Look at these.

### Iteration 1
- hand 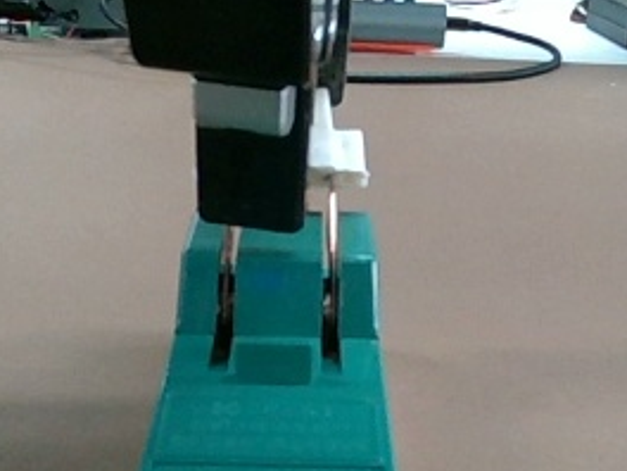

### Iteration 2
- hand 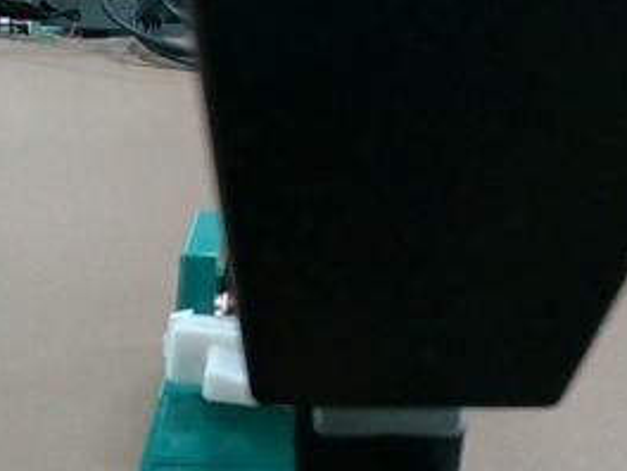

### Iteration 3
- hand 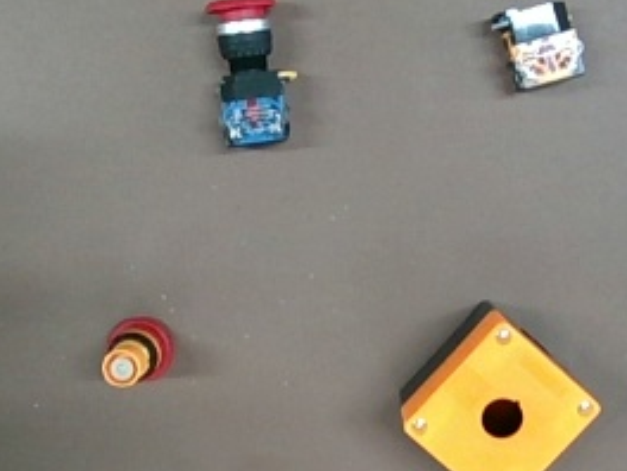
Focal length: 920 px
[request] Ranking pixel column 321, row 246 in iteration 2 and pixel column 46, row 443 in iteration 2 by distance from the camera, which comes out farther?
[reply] pixel column 46, row 443 in iteration 2
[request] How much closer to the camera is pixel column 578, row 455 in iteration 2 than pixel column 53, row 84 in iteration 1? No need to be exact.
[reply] 303 mm
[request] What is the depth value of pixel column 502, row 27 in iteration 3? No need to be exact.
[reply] 492 mm
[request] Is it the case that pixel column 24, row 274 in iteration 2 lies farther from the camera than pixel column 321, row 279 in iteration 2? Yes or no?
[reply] yes
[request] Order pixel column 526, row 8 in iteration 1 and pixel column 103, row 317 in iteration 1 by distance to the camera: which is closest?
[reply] pixel column 103, row 317 in iteration 1
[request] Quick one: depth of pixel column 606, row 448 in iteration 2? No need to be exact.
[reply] 210 mm
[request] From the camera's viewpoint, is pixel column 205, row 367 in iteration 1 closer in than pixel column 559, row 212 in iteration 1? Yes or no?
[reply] yes
